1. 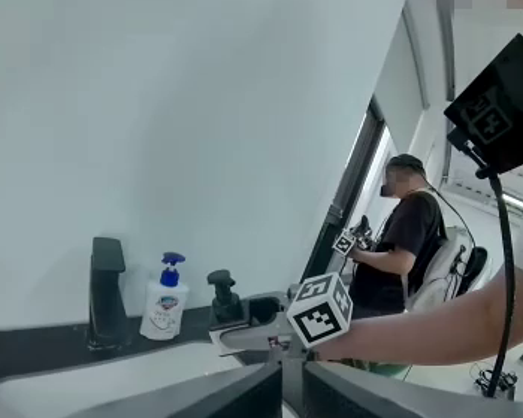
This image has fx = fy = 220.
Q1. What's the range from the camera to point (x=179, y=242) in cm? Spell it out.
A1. forty-six centimetres

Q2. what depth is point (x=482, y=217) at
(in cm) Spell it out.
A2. three hundred one centimetres

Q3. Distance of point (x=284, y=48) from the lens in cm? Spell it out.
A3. forty-nine centimetres

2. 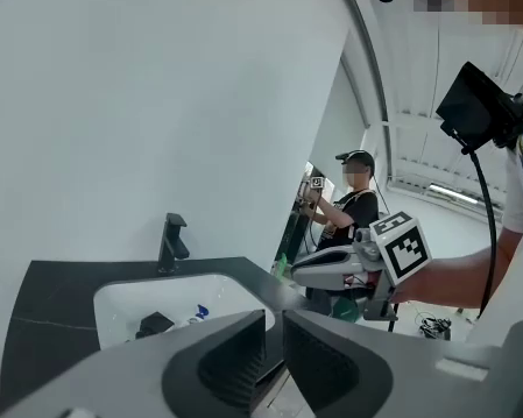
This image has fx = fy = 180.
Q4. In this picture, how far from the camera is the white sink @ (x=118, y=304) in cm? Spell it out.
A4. thirty-six centimetres

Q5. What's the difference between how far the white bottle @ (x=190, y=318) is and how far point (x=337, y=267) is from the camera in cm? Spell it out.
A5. twenty-six centimetres

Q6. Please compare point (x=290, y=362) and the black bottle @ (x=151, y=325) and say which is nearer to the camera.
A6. point (x=290, y=362)

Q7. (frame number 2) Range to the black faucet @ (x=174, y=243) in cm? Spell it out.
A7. forty-six centimetres

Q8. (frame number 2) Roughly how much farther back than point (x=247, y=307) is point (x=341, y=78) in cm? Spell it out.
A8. ninety-six centimetres

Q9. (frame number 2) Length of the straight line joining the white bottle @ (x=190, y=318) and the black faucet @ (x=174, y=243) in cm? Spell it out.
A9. twenty-five centimetres

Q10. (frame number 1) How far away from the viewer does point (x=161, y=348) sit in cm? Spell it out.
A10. thirty-five centimetres

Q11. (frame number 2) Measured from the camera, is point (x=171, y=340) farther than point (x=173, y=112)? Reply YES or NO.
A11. NO

